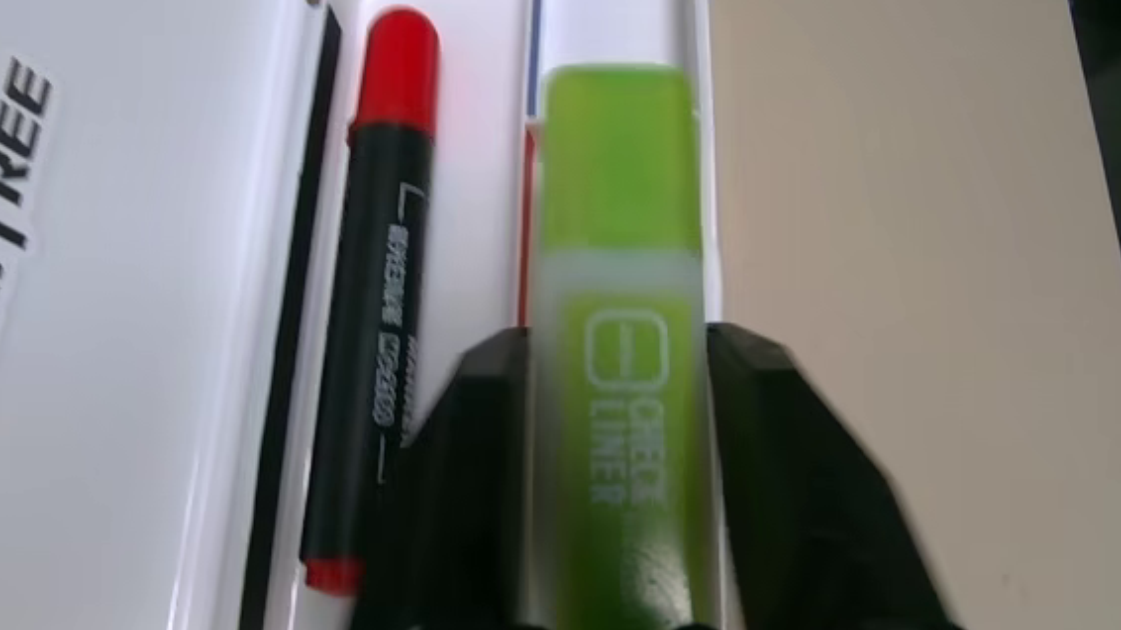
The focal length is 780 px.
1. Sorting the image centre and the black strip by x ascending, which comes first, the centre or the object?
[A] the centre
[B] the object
B
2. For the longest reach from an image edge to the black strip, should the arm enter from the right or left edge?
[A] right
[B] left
A
